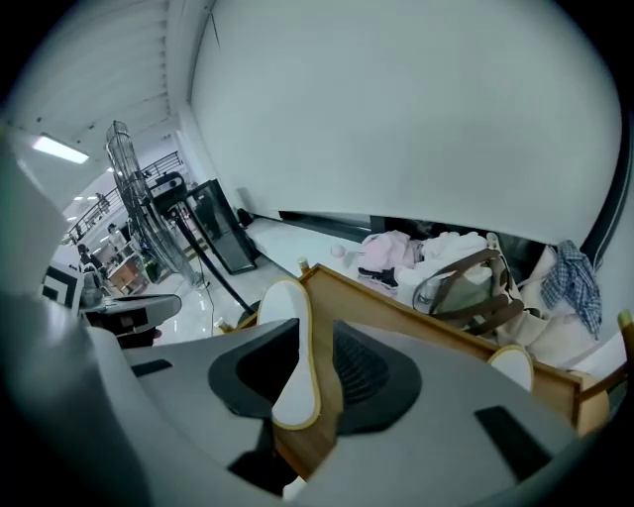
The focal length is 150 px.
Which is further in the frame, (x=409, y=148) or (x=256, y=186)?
(x=256, y=186)

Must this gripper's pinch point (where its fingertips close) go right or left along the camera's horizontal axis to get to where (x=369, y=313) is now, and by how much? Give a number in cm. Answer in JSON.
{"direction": "right", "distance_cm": 9.9}

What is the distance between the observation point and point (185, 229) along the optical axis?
1.935 feet

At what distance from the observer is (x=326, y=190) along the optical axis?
0.696m

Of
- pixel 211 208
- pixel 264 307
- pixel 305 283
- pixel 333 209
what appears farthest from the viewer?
pixel 211 208

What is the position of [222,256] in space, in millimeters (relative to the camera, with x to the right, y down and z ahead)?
(-1161, 77, 1630)

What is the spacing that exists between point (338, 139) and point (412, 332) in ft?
2.083

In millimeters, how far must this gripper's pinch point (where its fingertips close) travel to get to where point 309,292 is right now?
222

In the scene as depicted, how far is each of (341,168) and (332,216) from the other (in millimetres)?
548

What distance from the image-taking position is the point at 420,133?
1.046 ft

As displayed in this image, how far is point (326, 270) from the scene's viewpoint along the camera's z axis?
0.352m

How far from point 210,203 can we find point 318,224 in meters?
1.098

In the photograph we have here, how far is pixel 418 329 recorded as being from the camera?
0.202 metres

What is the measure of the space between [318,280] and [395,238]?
43.6 centimetres

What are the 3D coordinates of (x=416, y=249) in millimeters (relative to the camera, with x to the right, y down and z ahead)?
(428, -7, 583)

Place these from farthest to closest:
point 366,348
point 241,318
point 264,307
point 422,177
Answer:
point 241,318 → point 422,177 → point 264,307 → point 366,348

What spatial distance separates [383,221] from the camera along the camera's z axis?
61.5 centimetres

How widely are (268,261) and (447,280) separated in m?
1.612

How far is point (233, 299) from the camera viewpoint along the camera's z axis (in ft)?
4.343

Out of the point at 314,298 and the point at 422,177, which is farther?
the point at 422,177

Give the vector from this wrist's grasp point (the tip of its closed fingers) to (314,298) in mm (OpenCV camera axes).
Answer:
(-1, 49, 203)

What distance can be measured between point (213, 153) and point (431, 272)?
6.856 ft

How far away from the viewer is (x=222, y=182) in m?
1.547

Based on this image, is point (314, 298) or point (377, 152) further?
point (377, 152)

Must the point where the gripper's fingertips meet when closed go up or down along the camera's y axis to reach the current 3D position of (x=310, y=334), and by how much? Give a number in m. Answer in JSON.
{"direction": "down", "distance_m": 0.093}

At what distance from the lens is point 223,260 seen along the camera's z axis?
1.629 m

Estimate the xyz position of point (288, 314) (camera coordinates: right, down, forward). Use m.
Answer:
(-0.048, 0.105, 0.231)
